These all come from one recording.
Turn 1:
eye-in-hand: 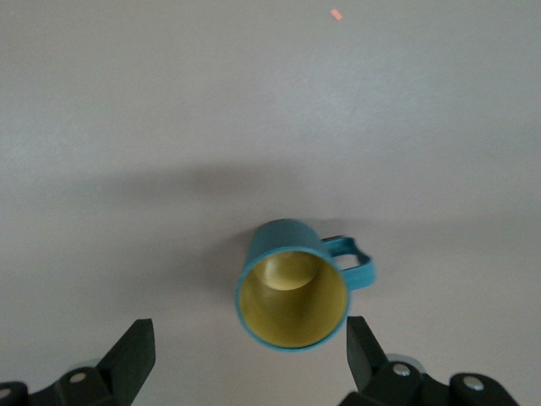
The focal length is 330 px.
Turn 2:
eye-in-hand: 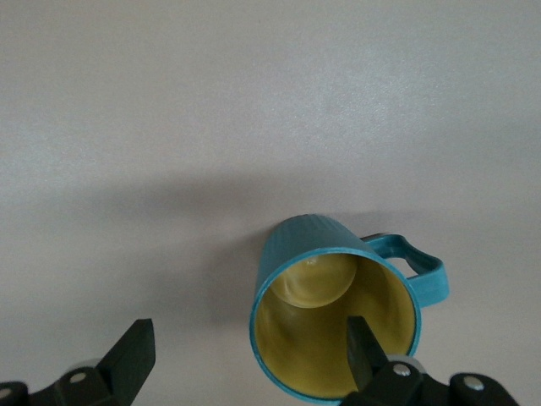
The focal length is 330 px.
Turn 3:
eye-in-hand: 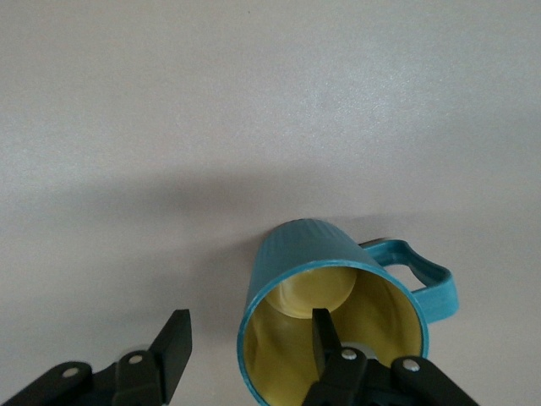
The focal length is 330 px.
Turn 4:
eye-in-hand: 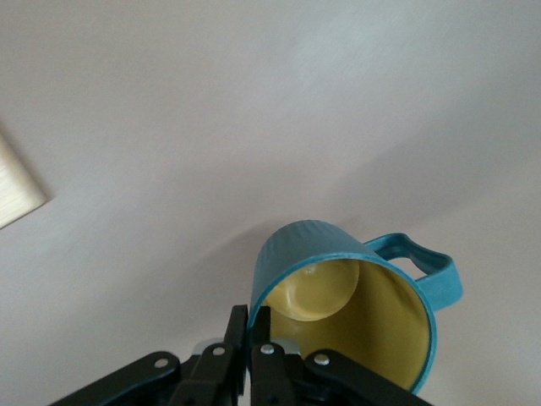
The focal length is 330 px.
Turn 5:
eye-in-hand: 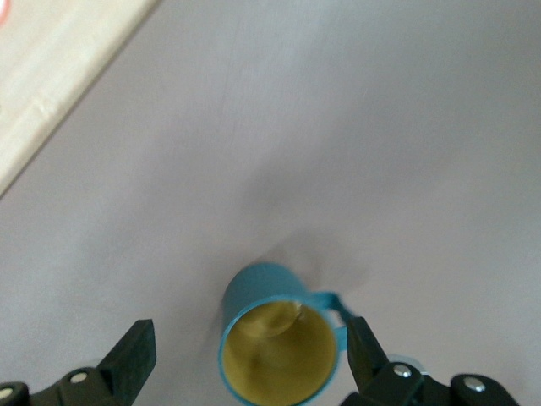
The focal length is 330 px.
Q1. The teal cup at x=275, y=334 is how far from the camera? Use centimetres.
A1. 30.1

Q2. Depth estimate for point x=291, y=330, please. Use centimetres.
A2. 29.6

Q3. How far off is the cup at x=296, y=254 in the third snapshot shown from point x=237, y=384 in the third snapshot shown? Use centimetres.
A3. 15.4

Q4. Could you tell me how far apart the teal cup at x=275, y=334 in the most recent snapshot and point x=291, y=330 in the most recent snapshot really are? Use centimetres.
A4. 1.7

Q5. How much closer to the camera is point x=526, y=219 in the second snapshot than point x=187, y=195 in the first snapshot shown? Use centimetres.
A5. 7.1

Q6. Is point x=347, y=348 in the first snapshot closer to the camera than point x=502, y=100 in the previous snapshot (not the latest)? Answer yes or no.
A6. Yes

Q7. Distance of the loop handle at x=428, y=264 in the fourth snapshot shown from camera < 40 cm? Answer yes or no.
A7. Yes

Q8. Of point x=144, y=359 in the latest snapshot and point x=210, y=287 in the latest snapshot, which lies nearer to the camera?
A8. point x=144, y=359 in the latest snapshot

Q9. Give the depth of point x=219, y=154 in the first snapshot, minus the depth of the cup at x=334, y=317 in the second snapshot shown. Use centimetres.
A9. 7.0

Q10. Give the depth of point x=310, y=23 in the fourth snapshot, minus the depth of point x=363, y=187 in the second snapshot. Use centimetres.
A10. 4.8

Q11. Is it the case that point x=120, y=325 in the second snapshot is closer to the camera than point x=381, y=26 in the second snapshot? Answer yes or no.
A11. No

